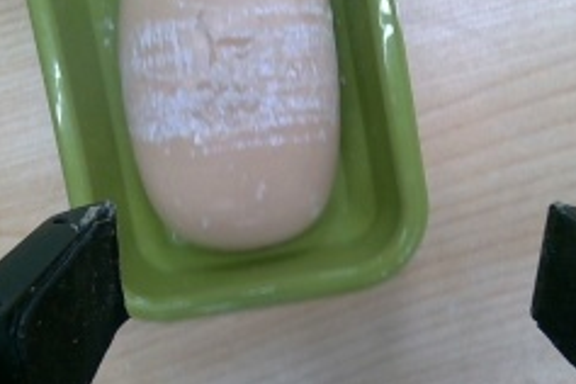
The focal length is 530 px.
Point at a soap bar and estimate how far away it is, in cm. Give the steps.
Position in the image: (227, 37)
Edges: (122, 91), (336, 91)
Apparent size = 336 - 122 = 214 px
Real size ≈ 5.6 cm
Depth = focal length × real size / apparent size = 530 × 5.6 / 214 = 13.9 cm
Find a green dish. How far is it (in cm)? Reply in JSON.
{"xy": [185, 280], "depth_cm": 15.1}
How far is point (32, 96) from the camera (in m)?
0.17
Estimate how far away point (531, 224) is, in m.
0.17
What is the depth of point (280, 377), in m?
0.18
